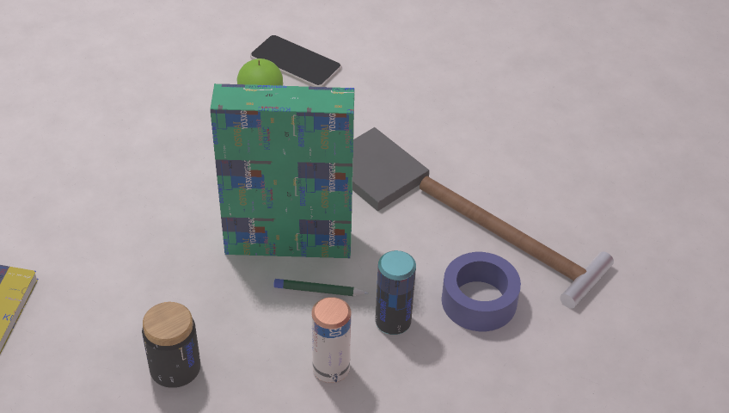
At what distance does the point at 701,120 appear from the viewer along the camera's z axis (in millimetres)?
1989

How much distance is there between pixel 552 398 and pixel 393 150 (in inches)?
20.39

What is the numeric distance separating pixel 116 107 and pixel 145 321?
576mm

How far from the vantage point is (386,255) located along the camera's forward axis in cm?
158.1

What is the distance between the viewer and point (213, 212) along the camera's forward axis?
1.81m

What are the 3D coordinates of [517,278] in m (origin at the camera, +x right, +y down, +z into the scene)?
(0.226, 0.106, 1.670)

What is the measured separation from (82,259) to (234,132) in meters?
0.36

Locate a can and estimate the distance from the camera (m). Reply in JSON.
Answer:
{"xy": [331, 339], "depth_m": 1.515}

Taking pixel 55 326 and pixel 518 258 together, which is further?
pixel 518 258

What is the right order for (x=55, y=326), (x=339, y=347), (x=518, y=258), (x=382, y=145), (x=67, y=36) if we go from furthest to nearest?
(x=67, y=36) > (x=382, y=145) > (x=518, y=258) > (x=55, y=326) > (x=339, y=347)

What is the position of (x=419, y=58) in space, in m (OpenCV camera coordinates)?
(0.100, -0.271, 2.085)

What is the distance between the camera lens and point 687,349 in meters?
1.65

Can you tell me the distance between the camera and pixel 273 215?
1.68m

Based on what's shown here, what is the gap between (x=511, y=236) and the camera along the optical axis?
1763 millimetres

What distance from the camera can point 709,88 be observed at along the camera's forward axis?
2.05 metres

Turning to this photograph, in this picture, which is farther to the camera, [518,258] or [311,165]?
[518,258]

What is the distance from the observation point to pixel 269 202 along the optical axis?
5.455 ft

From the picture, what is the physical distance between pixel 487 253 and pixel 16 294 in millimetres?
698

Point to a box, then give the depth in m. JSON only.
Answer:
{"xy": [383, 169], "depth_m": 1.854}
